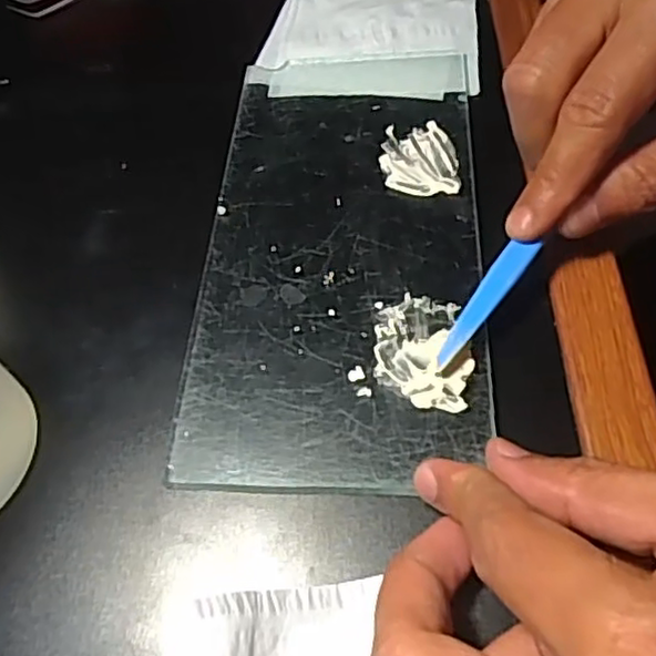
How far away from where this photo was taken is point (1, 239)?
294 millimetres

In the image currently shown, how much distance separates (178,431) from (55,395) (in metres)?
0.05

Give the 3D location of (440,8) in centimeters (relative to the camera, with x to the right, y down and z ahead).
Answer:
(5.6, -15.7, 32.7)

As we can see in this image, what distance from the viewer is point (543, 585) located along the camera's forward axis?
148 millimetres

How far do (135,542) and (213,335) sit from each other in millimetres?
70

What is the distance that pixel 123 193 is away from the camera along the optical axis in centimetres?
29.6

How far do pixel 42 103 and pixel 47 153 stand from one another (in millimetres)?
32

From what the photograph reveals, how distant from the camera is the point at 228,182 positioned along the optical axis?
285mm

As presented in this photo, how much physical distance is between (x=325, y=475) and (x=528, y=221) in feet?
0.34

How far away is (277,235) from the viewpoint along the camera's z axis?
0.27 meters

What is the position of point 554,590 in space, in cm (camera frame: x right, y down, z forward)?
(4.3, 4.9, 14.5)

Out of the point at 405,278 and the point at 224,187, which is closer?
the point at 405,278

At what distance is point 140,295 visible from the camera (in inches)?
10.41

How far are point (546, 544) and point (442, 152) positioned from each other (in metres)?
0.17

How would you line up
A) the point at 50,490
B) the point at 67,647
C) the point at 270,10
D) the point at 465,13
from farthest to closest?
1. the point at 270,10
2. the point at 465,13
3. the point at 50,490
4. the point at 67,647

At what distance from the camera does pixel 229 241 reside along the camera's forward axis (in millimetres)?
268

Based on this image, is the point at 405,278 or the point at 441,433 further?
the point at 405,278

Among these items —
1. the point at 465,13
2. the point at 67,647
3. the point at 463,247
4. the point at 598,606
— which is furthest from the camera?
the point at 465,13

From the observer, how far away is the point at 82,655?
205 mm

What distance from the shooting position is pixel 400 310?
244 millimetres

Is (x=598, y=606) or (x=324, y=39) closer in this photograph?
(x=598, y=606)

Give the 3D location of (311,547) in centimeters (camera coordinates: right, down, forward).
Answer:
(-0.5, 6.1, 21.3)

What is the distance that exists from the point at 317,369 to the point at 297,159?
0.10 metres
